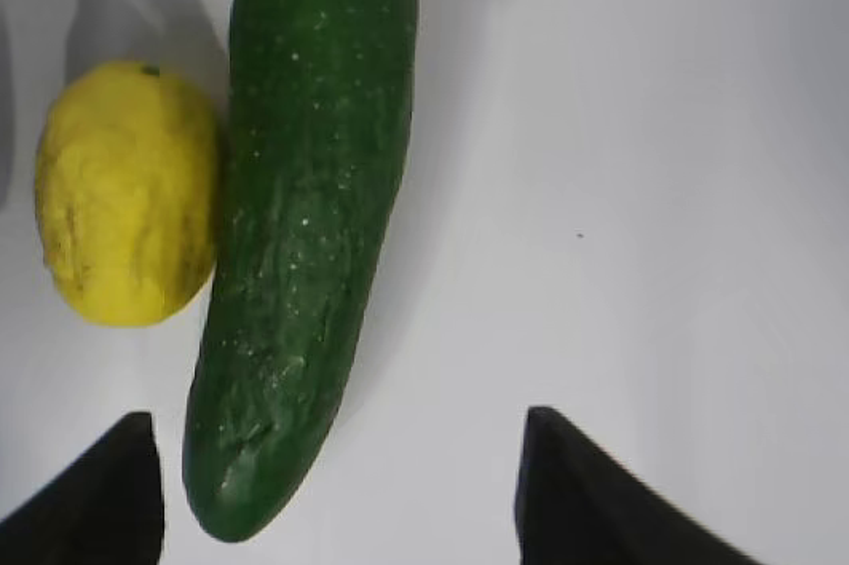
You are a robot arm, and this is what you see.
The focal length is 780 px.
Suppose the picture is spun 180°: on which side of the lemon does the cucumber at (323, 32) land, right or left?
left
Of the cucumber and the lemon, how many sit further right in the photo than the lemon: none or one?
one
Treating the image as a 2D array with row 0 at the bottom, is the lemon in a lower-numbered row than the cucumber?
yes
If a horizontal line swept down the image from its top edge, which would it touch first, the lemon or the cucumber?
the cucumber
